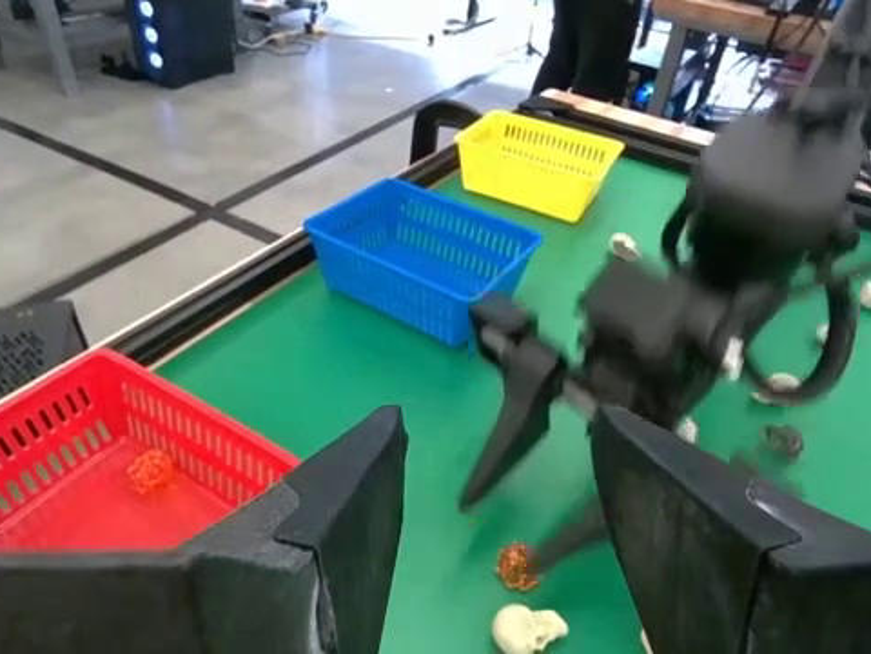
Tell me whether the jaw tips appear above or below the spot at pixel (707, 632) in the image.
Above.
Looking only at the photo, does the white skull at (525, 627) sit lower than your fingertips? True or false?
True.
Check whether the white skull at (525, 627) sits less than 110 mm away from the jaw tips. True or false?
False.
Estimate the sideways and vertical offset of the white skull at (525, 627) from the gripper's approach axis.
26 mm right, 160 mm down.
